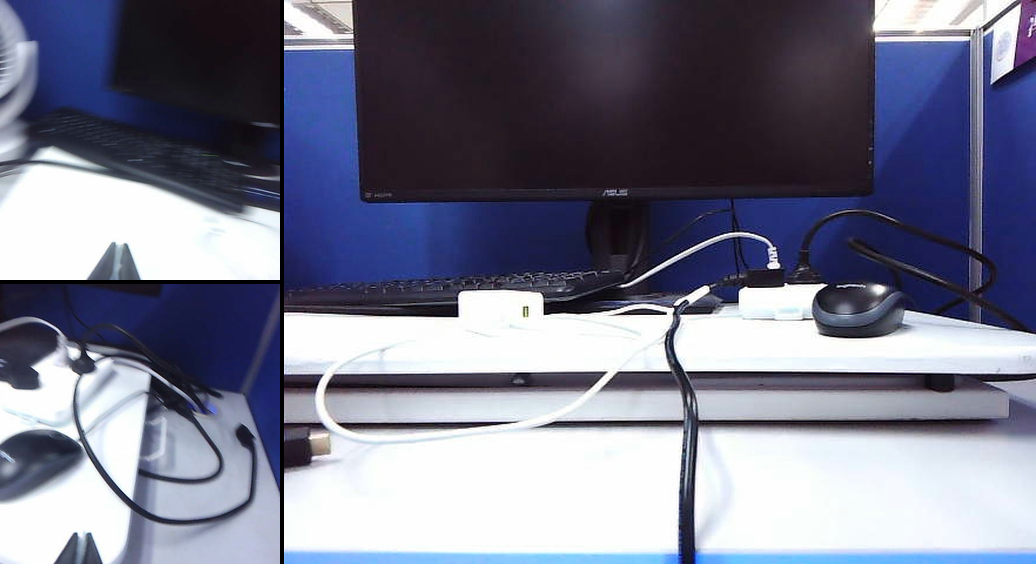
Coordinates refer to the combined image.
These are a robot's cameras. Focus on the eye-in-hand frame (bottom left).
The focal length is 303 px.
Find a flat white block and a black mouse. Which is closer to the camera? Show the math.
Flat white block: at (62, 395), depth ≈ 39.1 cm
Black mouse: at (25, 462), depth ≈ 28.3 cm
Comparison: 28.3 < 39.1
Closer to the camera: black mouse
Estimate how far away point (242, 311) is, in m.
0.555
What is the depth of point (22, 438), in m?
0.307
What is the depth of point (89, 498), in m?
0.293
